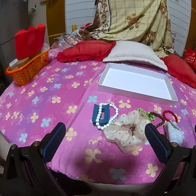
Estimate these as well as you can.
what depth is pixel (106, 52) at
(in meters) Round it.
0.58 m.
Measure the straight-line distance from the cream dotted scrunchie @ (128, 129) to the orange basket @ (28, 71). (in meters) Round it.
0.54 m.
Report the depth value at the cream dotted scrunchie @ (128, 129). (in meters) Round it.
0.22 m.
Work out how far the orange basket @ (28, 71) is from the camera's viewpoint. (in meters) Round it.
0.40 m.
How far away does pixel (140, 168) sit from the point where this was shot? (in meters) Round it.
0.17 m.
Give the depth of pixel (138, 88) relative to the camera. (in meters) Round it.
0.38 m.
